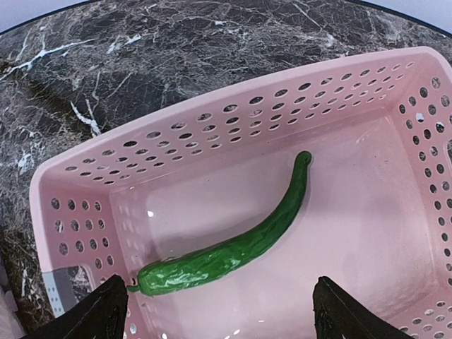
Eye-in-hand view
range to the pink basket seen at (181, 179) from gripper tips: 11cm.
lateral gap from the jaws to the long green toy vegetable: Left 1cm.
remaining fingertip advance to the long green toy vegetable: 5cm.
